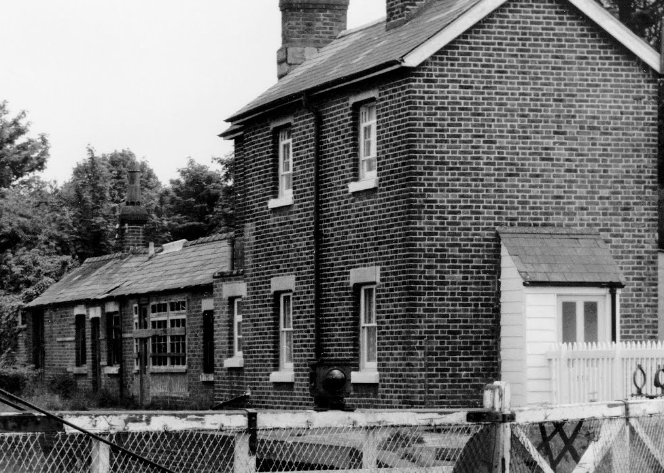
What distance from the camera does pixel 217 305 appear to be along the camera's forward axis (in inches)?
994

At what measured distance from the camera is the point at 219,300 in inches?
991

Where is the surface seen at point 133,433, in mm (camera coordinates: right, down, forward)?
(-1294, 1285, 8601)

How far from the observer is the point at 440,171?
18247mm

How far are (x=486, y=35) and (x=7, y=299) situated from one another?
1727cm

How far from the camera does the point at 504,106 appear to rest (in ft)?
60.3

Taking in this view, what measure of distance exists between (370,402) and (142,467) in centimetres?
696

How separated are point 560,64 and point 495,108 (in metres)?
1.18

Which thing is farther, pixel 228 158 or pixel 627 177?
pixel 228 158

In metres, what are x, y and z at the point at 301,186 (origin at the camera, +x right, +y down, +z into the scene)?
(-0.49, -0.80, 21.06)

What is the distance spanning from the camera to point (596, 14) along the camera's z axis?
18637 millimetres

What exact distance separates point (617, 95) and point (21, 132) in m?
12.0

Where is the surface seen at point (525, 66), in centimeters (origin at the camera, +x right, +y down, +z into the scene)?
(271, -237, 1850)

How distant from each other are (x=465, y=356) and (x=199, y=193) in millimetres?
30472

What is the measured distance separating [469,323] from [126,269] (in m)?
16.5

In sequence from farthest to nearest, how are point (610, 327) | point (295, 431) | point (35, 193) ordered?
point (35, 193) > point (610, 327) > point (295, 431)

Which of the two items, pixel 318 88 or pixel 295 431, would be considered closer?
pixel 295 431

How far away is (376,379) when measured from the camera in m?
18.8

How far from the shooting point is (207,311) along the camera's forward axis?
86.4ft

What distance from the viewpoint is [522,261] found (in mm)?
17833

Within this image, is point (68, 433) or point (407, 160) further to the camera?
point (407, 160)

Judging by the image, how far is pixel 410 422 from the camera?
28.0 ft

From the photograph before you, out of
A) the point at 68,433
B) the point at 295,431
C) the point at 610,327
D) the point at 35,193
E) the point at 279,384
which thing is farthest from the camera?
the point at 35,193
